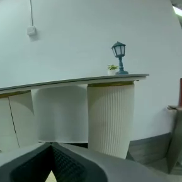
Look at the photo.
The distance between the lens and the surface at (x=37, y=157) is seven centimetres.
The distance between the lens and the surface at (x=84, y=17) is eighty-five centimetres.
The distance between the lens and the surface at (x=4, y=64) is seventy-three centimetres.
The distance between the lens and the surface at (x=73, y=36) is eighty-five centimetres.
